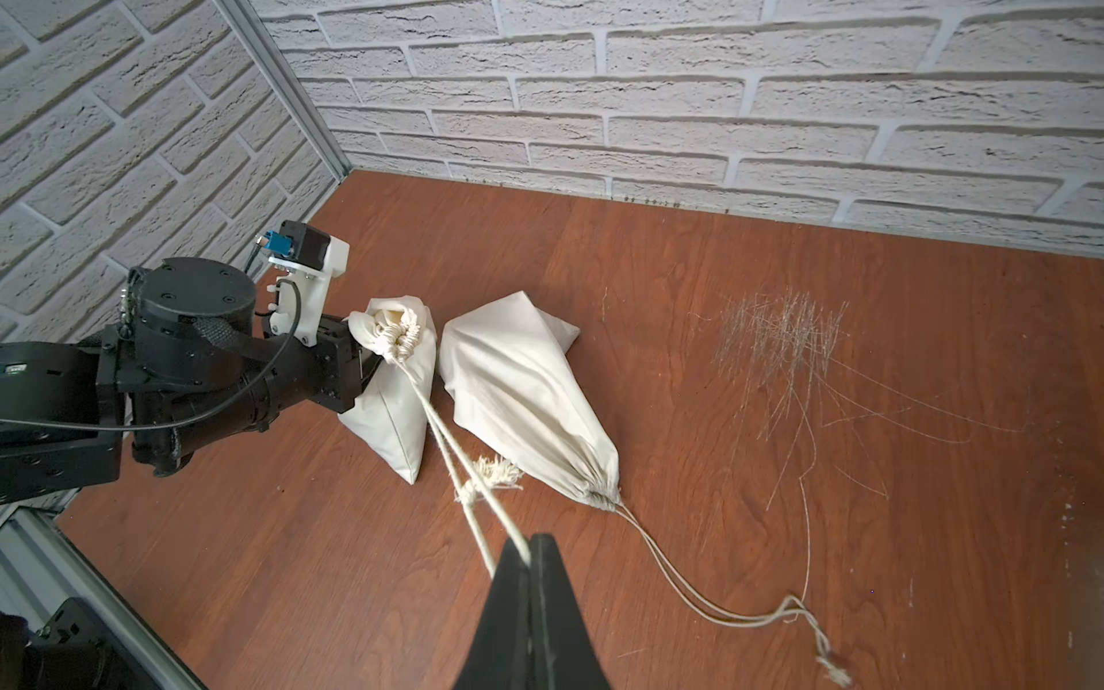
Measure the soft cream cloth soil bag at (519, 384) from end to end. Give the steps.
True span ≈ 19.0 cm
Endpoints: (493, 301), (551, 486)
Span in the image = √((551 - 493)² + (486 - 301)²) = 194 px
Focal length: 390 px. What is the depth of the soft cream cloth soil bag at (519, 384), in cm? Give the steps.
Distance = focal length · true span / span in the image = 390 · 19.0 / 194 = 38.2 cm
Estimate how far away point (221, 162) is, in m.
0.67
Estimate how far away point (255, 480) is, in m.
0.49
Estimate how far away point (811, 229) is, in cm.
50.9
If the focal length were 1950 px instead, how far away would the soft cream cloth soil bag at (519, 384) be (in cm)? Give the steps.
Distance = focal length · true span / span in the image = 1950 · 19.0 / 194 = 191.0 cm
